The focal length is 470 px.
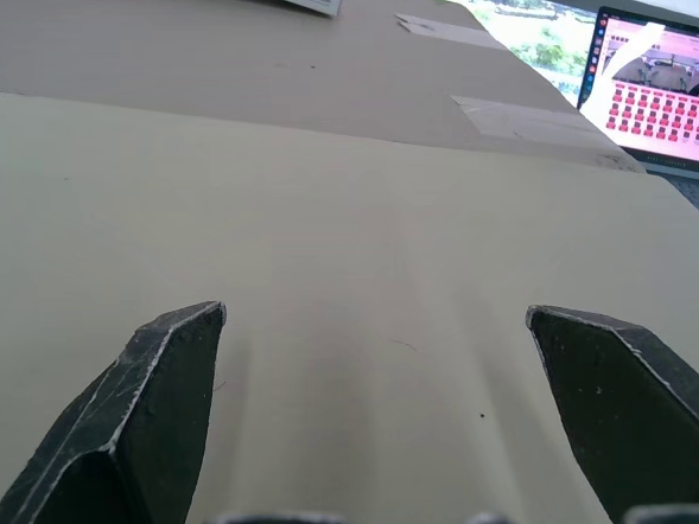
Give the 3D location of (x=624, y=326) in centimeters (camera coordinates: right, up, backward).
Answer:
(4.6, -1.1, -7.7)

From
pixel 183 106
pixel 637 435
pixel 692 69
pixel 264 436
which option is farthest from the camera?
pixel 692 69

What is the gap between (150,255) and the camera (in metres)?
0.139

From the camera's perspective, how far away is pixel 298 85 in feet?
0.832

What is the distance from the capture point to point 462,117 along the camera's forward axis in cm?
27.3

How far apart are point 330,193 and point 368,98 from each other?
102 mm

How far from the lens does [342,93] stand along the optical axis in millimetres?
259

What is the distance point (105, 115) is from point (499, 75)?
0.285 meters

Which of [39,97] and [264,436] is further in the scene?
[39,97]

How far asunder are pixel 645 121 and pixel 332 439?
2.420 ft

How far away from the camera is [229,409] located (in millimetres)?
109

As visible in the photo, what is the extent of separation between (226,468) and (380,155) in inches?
6.12

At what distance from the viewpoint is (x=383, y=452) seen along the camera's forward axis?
110 mm

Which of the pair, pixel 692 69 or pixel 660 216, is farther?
pixel 692 69

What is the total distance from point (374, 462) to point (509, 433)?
0.039 m

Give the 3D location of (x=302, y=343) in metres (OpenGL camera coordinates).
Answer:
(-0.013, -0.022, -0.129)

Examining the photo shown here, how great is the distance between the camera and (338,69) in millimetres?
286

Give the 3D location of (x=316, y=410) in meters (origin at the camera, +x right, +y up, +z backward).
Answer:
(-0.008, -0.037, -0.114)

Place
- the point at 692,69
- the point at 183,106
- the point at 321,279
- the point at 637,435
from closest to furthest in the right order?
the point at 637,435
the point at 321,279
the point at 183,106
the point at 692,69

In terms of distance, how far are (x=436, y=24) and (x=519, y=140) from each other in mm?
217

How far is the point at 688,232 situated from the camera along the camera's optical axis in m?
0.232

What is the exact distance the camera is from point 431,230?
18.1cm
